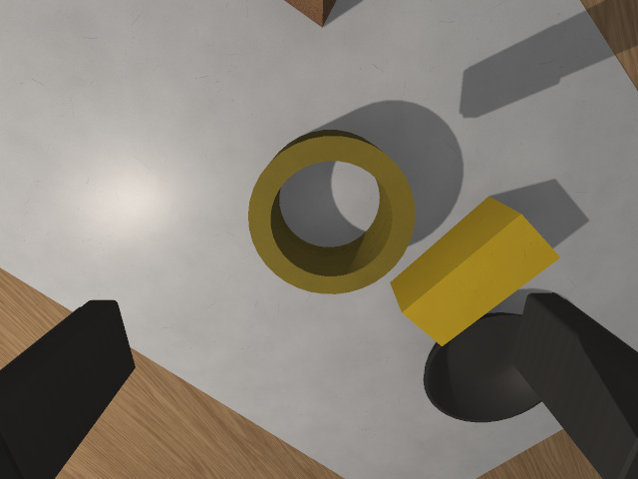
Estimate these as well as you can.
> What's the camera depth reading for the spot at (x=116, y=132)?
22.7 cm
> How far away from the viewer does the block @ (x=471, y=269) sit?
22.0 cm
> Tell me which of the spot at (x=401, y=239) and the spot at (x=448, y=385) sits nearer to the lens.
the spot at (x=401, y=239)
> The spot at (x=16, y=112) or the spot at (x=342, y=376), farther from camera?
the spot at (x=342, y=376)
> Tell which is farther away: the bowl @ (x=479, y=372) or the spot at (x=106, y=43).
the bowl @ (x=479, y=372)
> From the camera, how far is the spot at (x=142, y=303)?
28.2 cm
